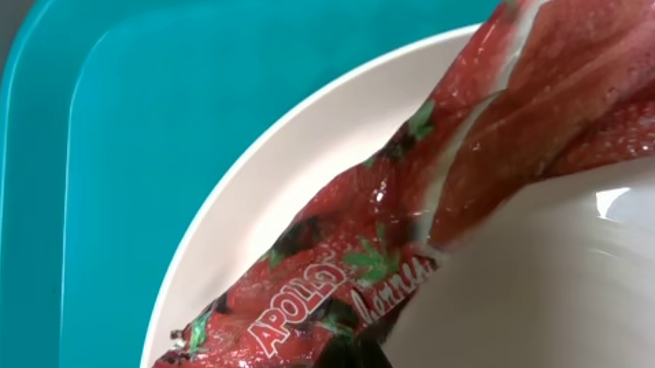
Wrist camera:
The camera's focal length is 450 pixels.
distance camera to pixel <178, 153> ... 14 centimetres
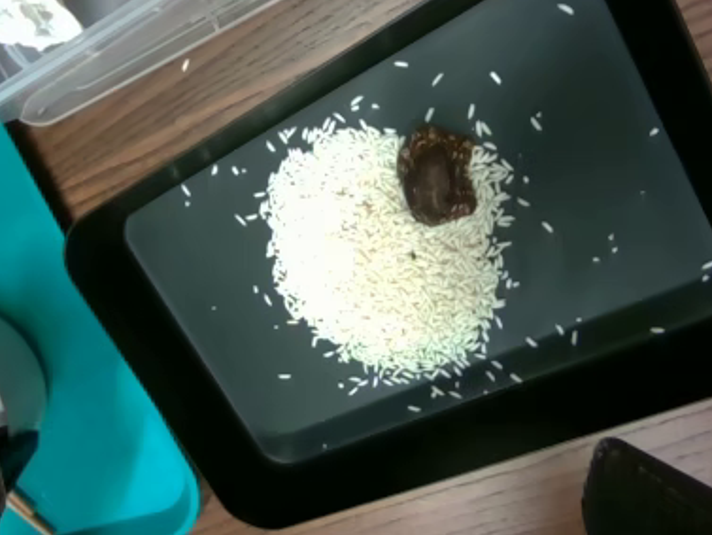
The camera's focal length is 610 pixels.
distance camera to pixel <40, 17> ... 25 centimetres
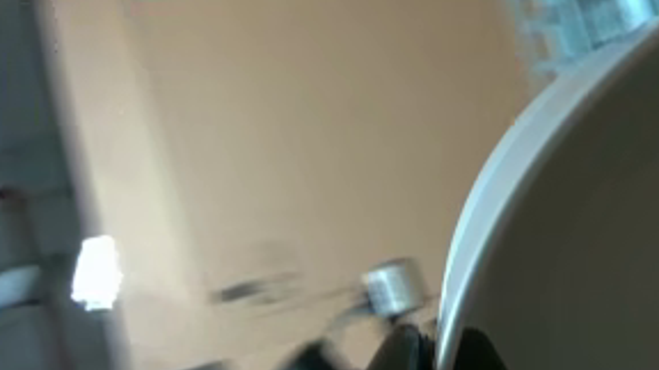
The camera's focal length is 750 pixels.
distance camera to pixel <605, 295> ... 12 centimetres
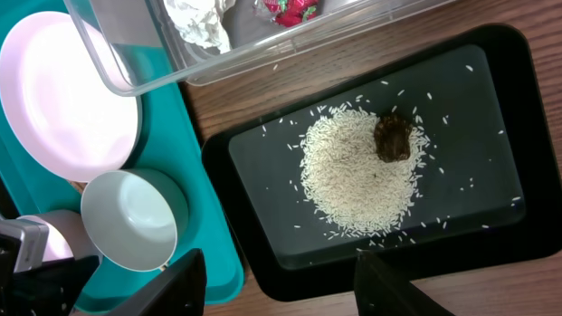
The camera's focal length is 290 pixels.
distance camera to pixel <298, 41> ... 26 centimetres
